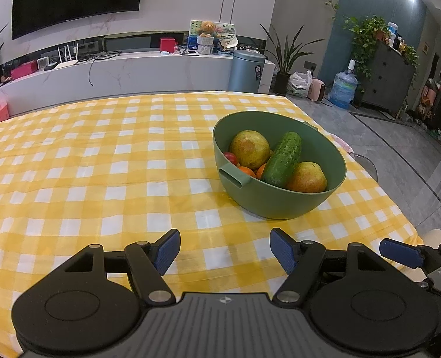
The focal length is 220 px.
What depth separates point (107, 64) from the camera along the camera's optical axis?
1288 millimetres

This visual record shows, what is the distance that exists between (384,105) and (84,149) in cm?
329.5

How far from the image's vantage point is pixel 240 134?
0.326 m

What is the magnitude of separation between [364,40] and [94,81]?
2730 millimetres

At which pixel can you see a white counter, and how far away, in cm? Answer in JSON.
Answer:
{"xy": [121, 72], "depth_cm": 137.7}

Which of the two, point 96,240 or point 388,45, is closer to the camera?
point 96,240

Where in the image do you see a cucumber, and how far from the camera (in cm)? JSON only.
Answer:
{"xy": [282, 158], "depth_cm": 26.4}

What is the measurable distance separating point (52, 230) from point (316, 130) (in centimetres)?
41.8

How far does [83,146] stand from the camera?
0.347 metres

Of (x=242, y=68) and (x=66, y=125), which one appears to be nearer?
(x=66, y=125)

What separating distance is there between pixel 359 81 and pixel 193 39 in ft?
6.246

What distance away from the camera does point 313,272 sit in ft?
0.238

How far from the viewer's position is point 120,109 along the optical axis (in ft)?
1.529

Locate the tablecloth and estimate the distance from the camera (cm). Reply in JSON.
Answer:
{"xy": [92, 167], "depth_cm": 31.1}

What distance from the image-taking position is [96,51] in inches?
53.88

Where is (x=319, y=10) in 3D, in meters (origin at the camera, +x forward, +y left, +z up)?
(1.555, -0.994, 1.721)

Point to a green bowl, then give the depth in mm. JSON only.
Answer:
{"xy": [282, 202], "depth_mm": 229}

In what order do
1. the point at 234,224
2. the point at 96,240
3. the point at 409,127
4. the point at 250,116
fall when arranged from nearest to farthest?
the point at 96,240 → the point at 234,224 → the point at 250,116 → the point at 409,127

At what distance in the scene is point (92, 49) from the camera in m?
1.333

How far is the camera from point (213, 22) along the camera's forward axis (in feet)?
4.916

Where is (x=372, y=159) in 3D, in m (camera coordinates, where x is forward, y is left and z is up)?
(1.295, -1.103, 0.146)
